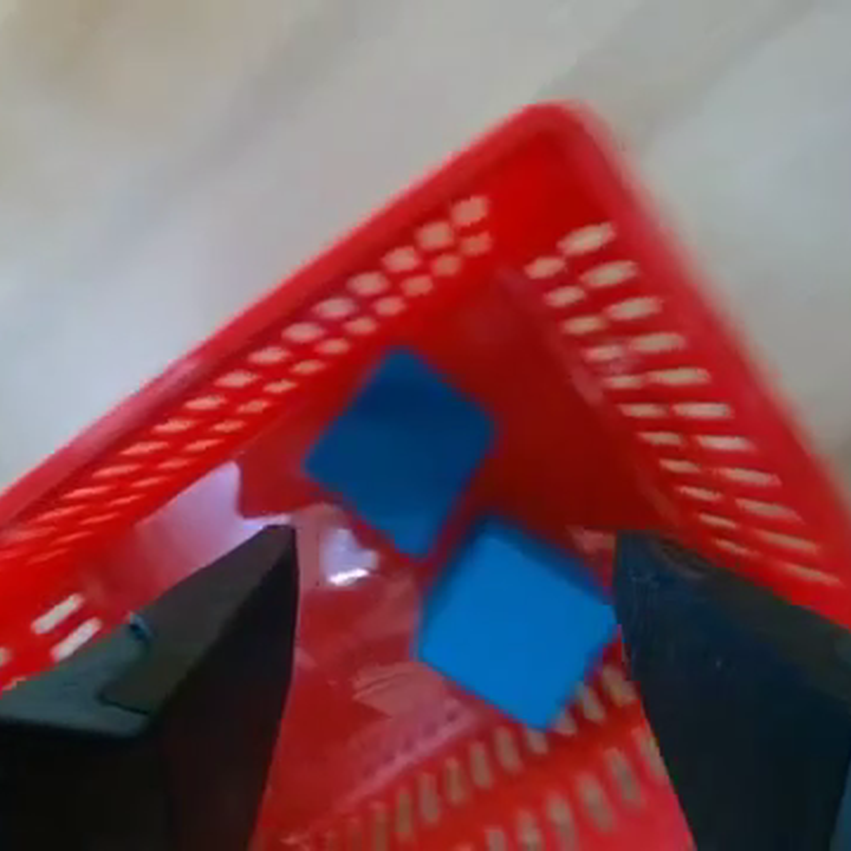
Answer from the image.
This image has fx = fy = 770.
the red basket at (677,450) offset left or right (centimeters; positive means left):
-4.5
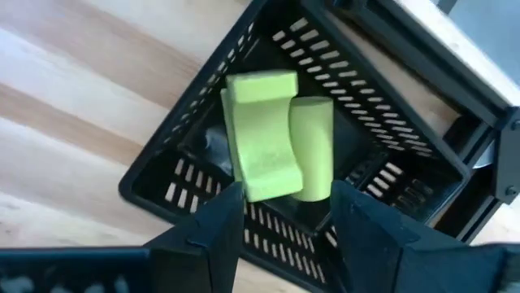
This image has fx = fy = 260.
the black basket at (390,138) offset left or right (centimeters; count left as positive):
-7.2
